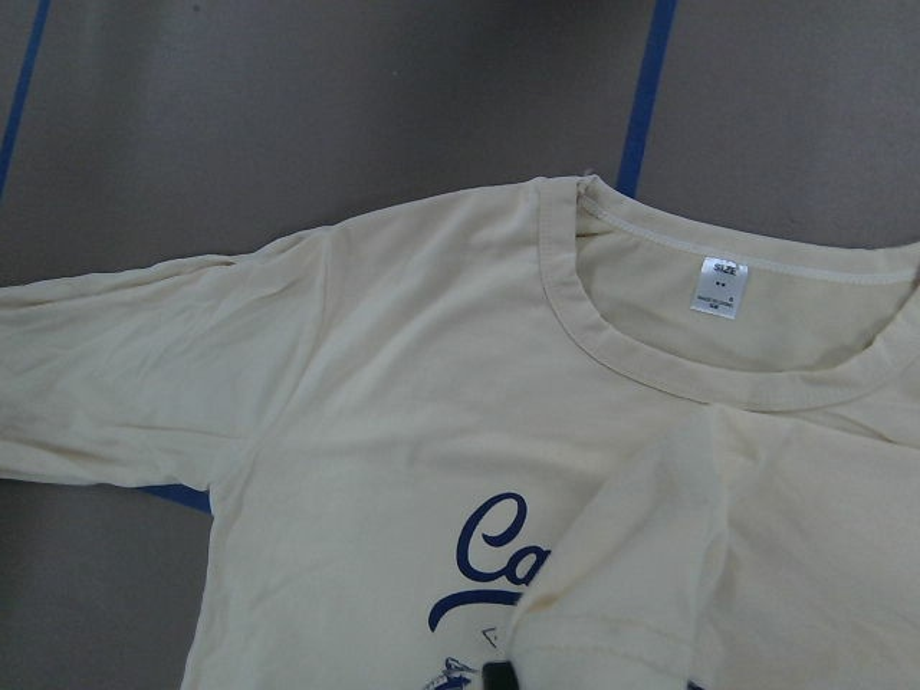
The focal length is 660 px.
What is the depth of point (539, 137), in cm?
34.4
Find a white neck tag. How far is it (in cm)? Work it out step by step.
Location: (723, 279)
Endpoints: (713, 314), (727, 260)
Apparent span = √((727 − 713)² + (314 − 260)²) = 56 px
True span ≈ 2.6 cm
Distance = focal length × true span ÷ apparent span = 660 × 2.6 ÷ 56 = 30.6 cm
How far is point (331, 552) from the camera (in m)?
0.347
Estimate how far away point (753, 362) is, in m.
0.308
